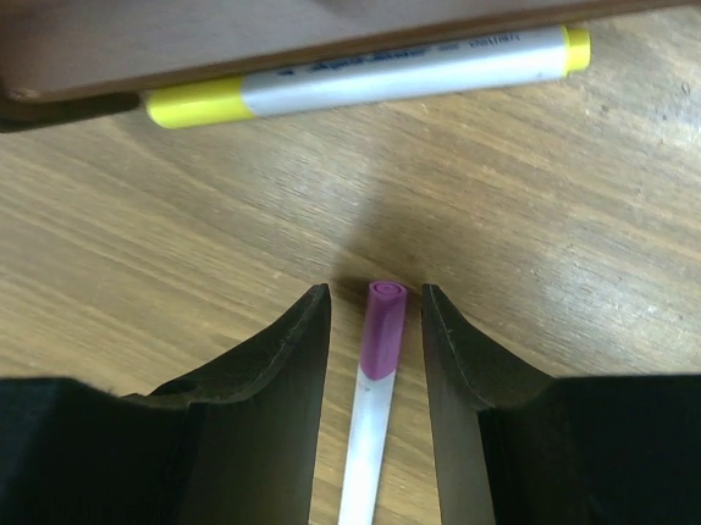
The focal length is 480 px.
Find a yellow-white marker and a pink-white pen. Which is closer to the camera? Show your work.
Yellow-white marker: pixel (366, 76), depth ≈ 12.8 cm
Pink-white pen: pixel (381, 342), depth ≈ 15.6 cm
Depths: 12.8 < 15.6
Closer to the camera: yellow-white marker
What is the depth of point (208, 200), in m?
0.157
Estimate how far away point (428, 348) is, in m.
0.130
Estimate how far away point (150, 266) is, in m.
0.169
